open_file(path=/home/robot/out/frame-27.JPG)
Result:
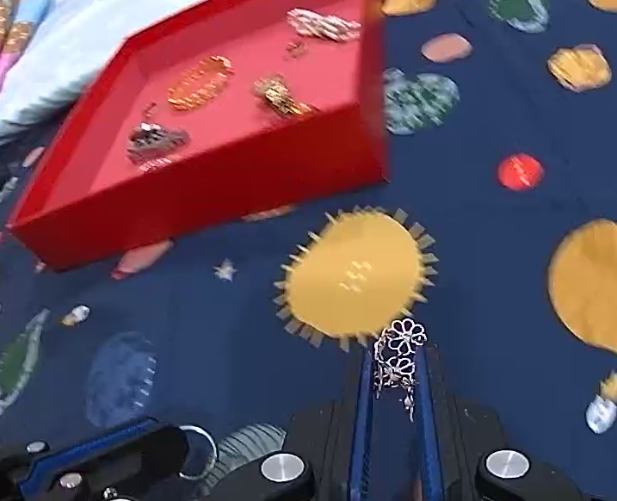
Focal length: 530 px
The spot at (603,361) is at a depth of 0.159 m.
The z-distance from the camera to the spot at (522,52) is 0.278 m.
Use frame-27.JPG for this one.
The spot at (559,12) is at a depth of 0.291 m.
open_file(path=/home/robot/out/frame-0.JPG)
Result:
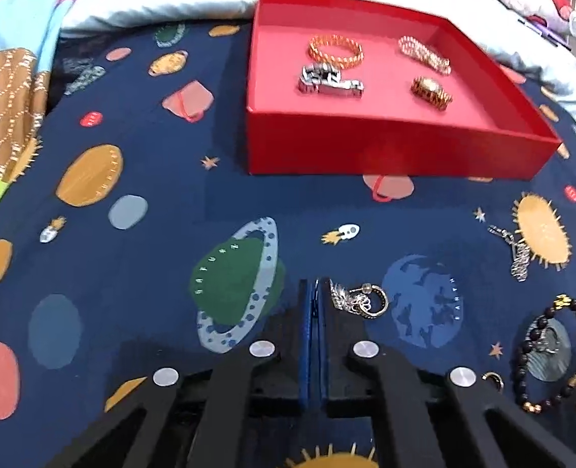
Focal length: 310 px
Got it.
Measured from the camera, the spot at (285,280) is 0.157 m away.
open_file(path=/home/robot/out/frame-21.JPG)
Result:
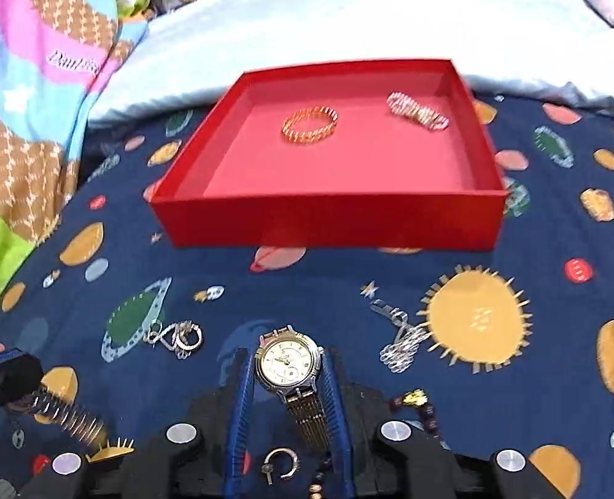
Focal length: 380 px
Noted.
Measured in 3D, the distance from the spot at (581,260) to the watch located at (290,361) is 0.223 m.
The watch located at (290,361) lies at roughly 0.120 m from the camera.
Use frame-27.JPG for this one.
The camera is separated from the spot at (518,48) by 0.282 m.
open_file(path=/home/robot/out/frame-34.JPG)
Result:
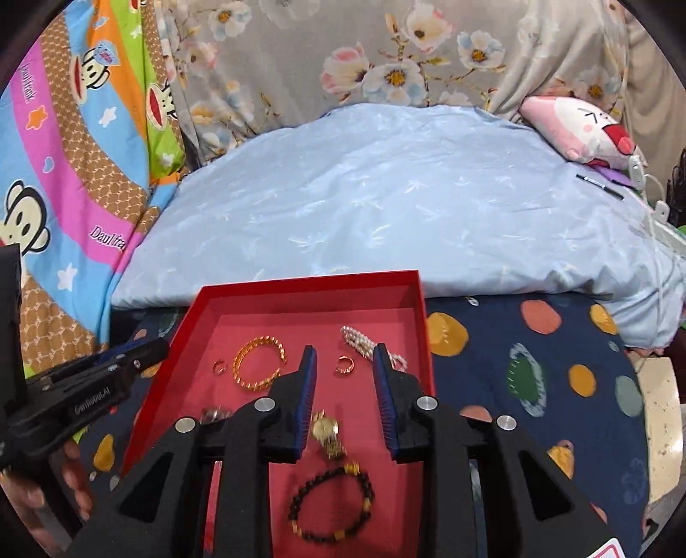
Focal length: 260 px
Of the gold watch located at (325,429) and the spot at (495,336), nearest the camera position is the gold watch located at (325,429).
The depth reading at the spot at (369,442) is 0.179 m.
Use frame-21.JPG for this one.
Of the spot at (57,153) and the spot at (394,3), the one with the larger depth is the spot at (394,3).
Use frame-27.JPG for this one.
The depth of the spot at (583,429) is 0.148 m.
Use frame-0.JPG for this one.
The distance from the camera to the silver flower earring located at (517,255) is 0.172 m.
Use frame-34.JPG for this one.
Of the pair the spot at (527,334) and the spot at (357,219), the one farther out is the spot at (357,219).
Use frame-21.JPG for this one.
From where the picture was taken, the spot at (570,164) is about 0.286 m away.
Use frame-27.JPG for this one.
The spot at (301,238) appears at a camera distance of 0.256 m.
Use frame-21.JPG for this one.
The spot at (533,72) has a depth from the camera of 0.358 m.
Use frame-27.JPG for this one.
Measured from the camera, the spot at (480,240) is 0.211 m away.
